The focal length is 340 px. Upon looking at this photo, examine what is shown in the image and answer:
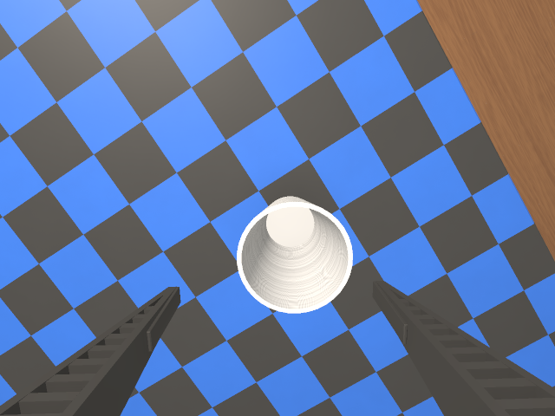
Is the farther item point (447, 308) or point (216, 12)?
point (447, 308)

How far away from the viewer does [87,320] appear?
34.3cm

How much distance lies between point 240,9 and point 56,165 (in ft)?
0.73

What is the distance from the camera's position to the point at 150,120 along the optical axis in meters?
0.31

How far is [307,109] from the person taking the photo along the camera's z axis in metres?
0.31

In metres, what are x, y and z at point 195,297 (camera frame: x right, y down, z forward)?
(-0.082, 0.090, 0.338)

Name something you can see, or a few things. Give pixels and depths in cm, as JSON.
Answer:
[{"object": "cup", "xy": [294, 256], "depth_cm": 30.0}]

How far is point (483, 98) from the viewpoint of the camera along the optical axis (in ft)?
3.39

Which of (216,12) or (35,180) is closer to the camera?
(216,12)

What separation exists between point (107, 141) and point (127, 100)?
0.139ft

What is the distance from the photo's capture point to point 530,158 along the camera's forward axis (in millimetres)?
1060

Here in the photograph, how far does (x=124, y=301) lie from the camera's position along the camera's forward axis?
33.9 cm

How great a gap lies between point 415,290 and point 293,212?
146mm

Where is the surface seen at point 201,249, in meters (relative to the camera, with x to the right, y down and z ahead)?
(-0.074, 0.040, 0.330)

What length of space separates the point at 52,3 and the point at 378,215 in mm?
349

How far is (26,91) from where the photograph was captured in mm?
307

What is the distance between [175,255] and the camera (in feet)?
1.08

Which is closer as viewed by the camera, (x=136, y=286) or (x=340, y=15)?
(x=340, y=15)
